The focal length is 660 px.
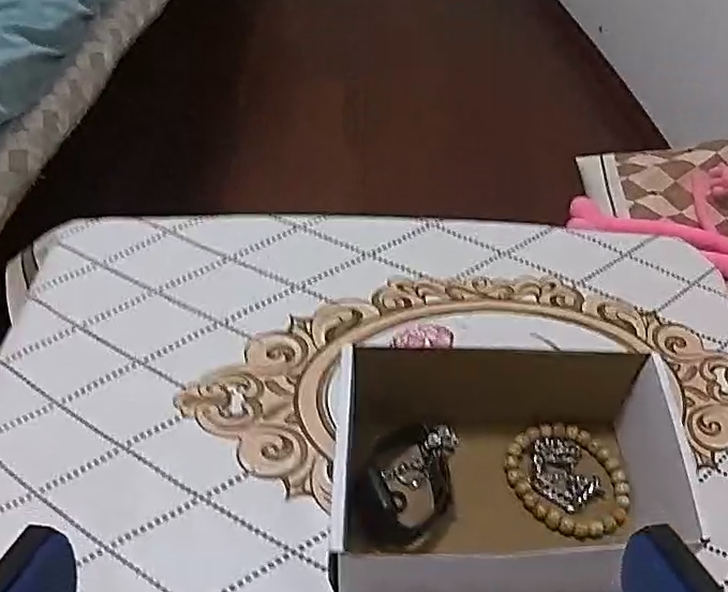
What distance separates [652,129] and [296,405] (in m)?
1.347

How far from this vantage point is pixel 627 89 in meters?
1.564

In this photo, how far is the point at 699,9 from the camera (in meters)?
1.153

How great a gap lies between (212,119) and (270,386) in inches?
48.64

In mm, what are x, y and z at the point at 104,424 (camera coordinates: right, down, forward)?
(-165, 80, 389)

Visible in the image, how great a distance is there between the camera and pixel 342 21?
1.979m

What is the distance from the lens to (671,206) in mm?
936

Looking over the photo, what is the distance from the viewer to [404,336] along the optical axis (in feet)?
1.475

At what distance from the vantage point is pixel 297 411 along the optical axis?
40.3 cm

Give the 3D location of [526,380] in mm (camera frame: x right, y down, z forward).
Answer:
(93, 47, 366)

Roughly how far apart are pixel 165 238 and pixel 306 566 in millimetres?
298

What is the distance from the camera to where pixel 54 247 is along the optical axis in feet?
1.677

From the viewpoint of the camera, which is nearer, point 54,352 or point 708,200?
point 54,352

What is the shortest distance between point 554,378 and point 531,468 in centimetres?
5.6

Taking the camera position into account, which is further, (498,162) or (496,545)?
(498,162)

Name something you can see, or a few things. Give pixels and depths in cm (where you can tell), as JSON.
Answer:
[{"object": "black watch", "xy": [407, 493]}, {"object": "wooden bead bracelet", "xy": [568, 477]}, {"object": "white cardboard box", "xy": [515, 574], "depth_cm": 28.3}]

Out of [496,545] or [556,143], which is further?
[556,143]

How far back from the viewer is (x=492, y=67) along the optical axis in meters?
1.771
